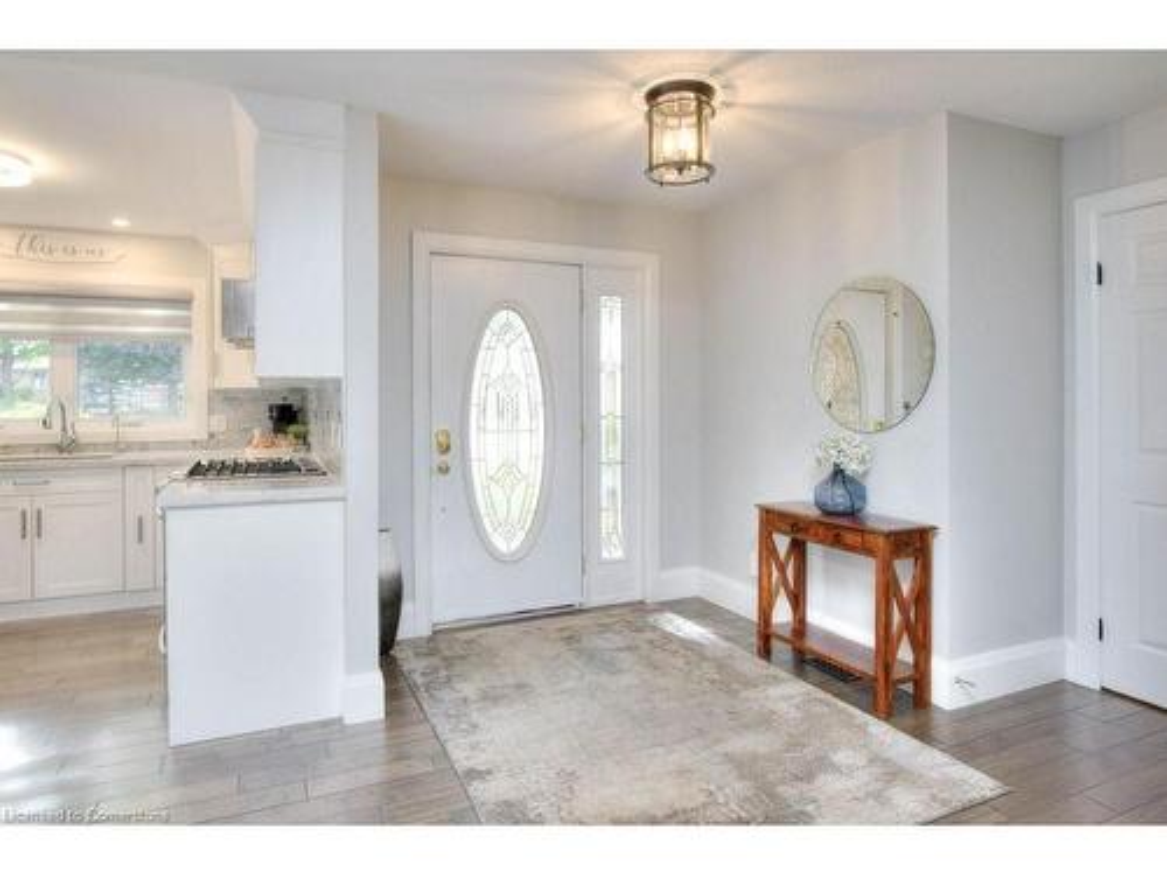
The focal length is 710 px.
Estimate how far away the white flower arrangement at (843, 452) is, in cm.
315.0
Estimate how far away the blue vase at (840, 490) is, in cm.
311.9
